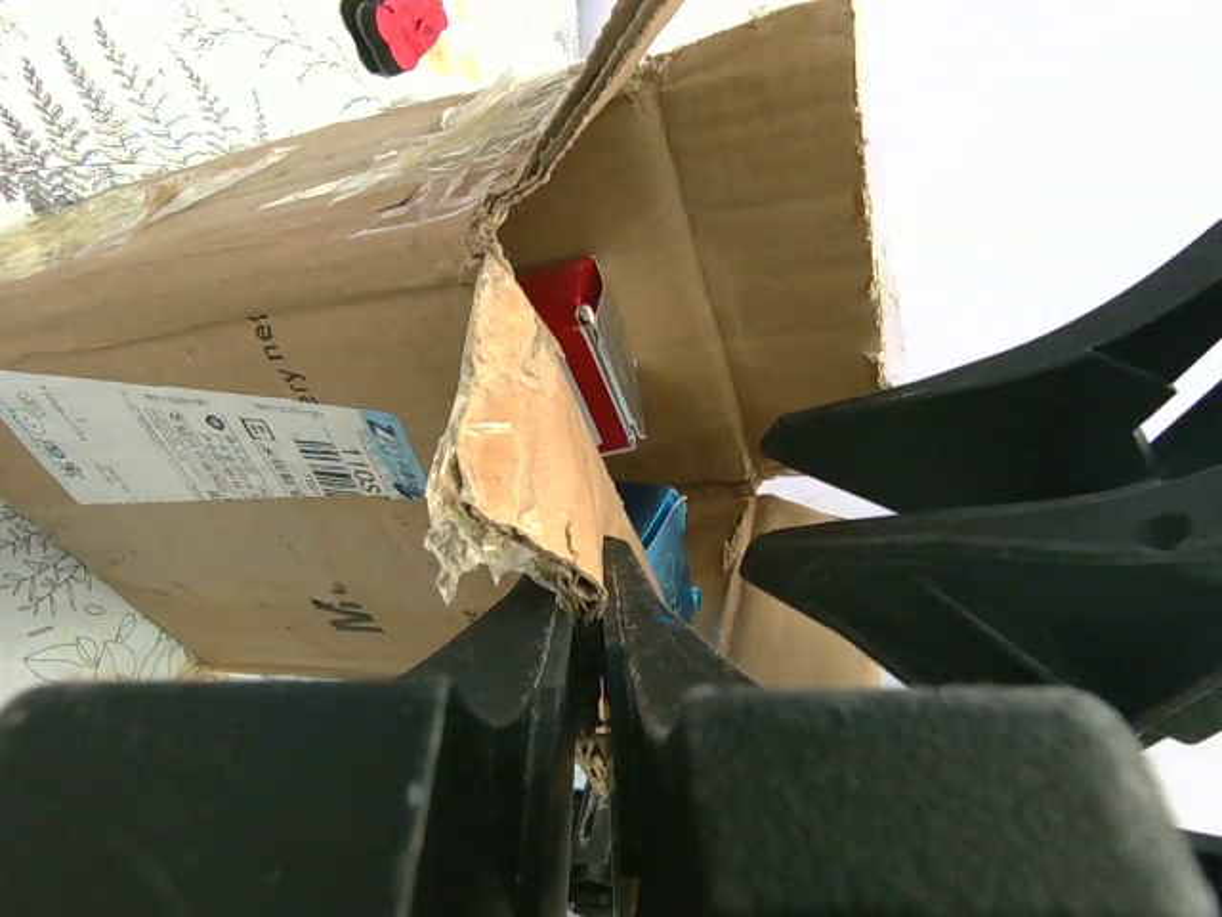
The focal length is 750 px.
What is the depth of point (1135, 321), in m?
0.172
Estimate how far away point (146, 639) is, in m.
0.286
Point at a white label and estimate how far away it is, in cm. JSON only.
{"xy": [121, 444], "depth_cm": 19.5}
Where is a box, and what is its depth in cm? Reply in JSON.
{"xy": [325, 268], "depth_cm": 13.4}
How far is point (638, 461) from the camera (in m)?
0.290
